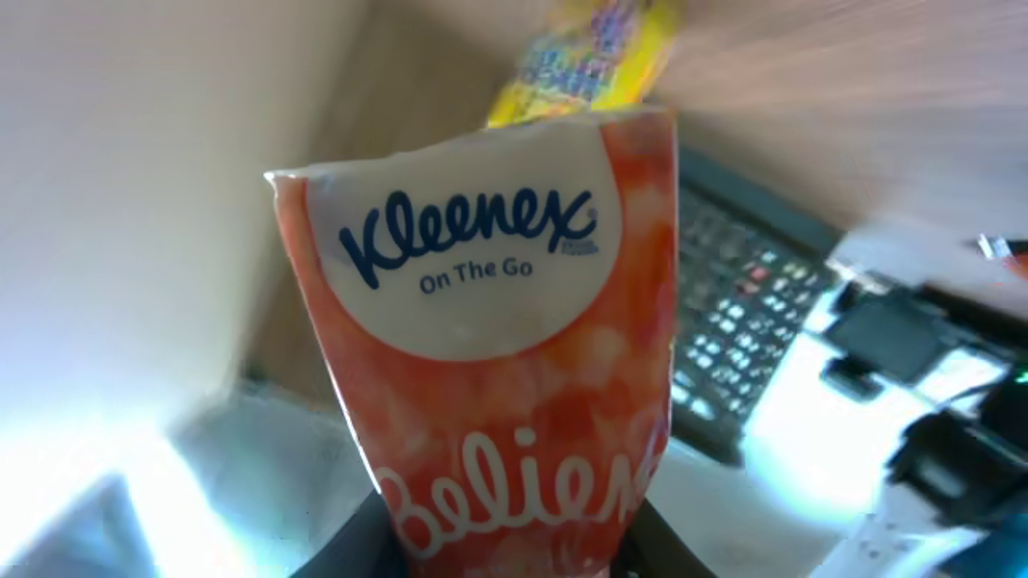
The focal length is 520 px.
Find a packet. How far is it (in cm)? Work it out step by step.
Pixel: (484, 246)
Opposite edges: (335, 388), (673, 330)
Span in the image = √((673 - 335)² + (388 - 330)²) = 343 px
Actual span ≈ 4.6 cm
Depth = focal length · actual span / span in the image = 520 · 4.6 / 343 = 7.0 cm
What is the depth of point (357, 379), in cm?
6.7
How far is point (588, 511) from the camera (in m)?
0.068
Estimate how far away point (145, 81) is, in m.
0.434
